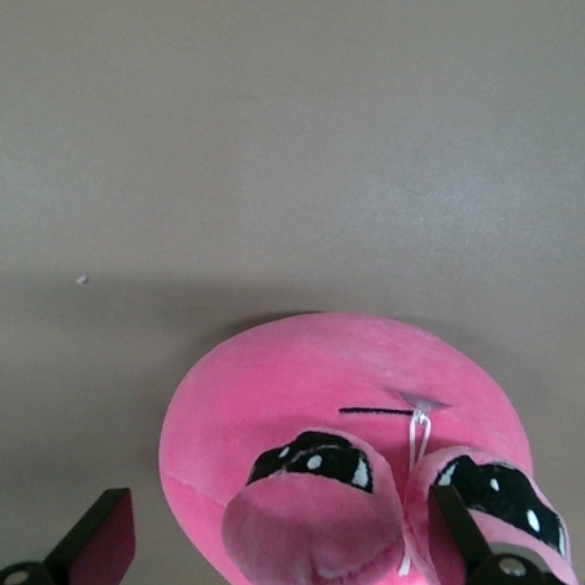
From the wrist cam's point of view, where is the bright pink toy located at (313, 431) relative to the gripper's aim, horizontally and vertically? A rough figure will do. Answer in a sentence. The move is 1 cm right and 2 cm up.
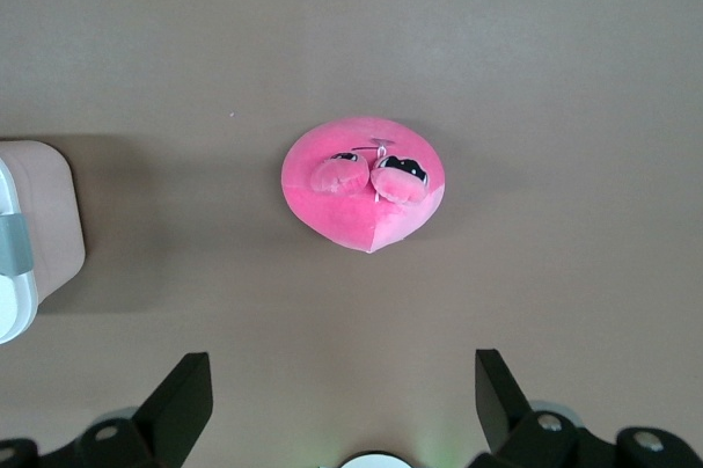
From the wrist cam's point of view, where is the bright pink toy located at (361, 177) relative to the gripper's aim, horizontally and vertically? A rough figure will do. Answer in a sentence. The move is 0 cm right and 5 cm up.
